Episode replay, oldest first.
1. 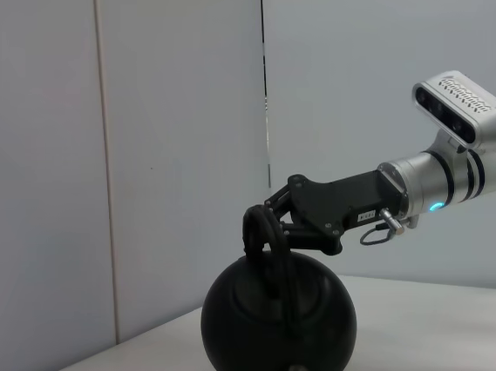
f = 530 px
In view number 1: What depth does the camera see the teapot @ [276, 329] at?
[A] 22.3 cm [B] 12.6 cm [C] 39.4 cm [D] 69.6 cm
C
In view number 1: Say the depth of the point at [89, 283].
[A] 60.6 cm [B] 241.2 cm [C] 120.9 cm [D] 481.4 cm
A
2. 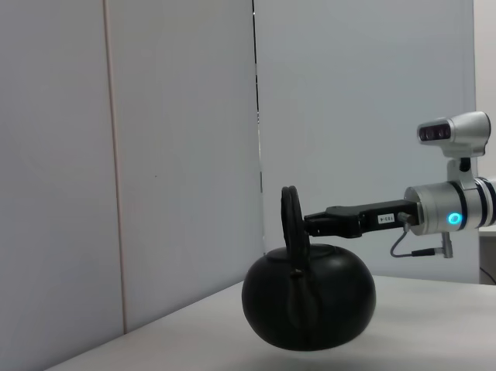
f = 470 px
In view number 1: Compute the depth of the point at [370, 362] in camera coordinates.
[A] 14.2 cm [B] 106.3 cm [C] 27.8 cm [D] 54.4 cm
D
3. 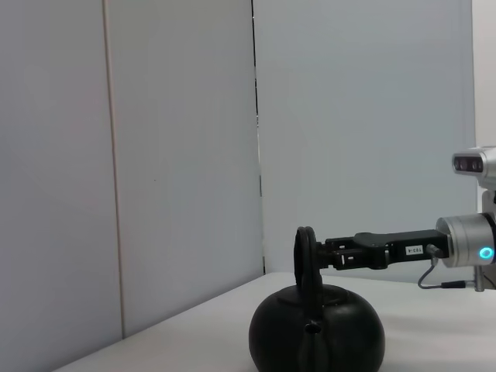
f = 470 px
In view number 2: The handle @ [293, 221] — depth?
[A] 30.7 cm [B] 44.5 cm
B
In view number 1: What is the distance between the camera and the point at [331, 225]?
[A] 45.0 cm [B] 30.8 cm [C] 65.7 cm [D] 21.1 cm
A
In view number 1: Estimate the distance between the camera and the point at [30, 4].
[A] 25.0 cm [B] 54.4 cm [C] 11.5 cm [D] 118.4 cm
B
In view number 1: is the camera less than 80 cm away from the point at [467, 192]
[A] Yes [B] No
A
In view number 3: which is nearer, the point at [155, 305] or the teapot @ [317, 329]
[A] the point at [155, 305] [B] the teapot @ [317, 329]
B
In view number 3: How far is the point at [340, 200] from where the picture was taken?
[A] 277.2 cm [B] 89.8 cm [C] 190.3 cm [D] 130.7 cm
B
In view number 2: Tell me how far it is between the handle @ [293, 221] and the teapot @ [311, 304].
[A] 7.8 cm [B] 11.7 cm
A
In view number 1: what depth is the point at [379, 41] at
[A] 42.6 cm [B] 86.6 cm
B
